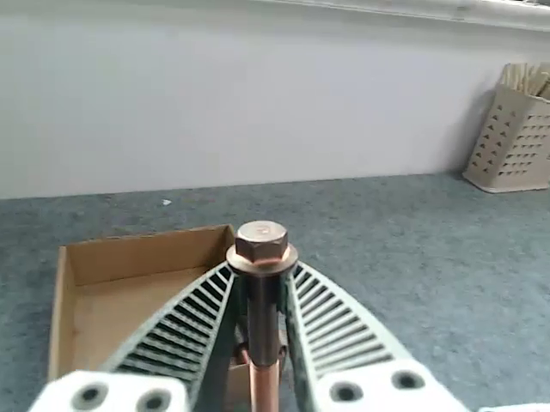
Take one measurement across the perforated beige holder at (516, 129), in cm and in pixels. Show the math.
Physical size: about 16.0 cm
Edges: (501, 191), (532, 95)
Size in the image = sqrt((532 - 501)^2 + (191 - 95)^2) = 101 px
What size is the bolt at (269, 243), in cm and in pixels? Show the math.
Physical size: about 1.5 cm
Edges: (235, 243), (288, 243)
Size in the image = 288 - 235 = 53 px
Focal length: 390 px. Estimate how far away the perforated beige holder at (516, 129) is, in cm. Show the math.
Depth = focal length * physical size / size in the image = 390 * 16.0 / 101 = 61.8 cm
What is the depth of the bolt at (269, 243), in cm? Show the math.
Depth = focal length * physical size / size in the image = 390 * 1.5 / 53 = 11.0 cm
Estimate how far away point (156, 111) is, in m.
0.461
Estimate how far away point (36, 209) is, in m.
0.452
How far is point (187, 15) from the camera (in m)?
0.414
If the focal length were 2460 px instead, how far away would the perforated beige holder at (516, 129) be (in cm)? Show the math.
Depth = focal length * physical size / size in the image = 2460 * 16.0 / 101 = 389.7 cm
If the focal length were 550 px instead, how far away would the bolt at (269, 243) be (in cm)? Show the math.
Depth = focal length * physical size / size in the image = 550 * 1.5 / 53 = 15.6 cm
